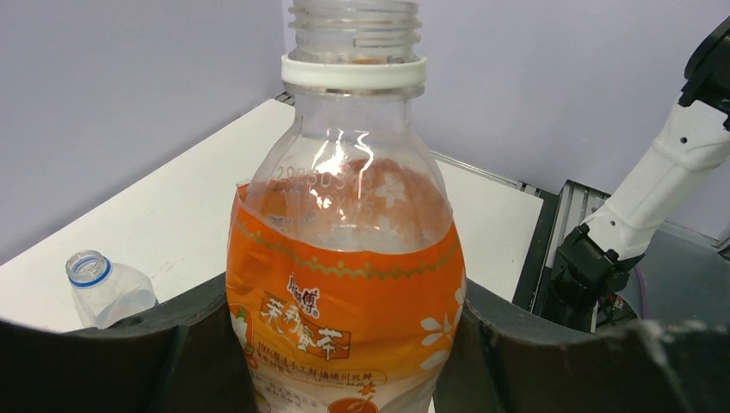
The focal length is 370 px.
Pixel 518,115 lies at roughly 75.1 centimetres from the camera.
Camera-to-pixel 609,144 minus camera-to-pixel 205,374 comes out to 62.2 centimetres.
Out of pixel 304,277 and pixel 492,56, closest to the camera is pixel 304,277.
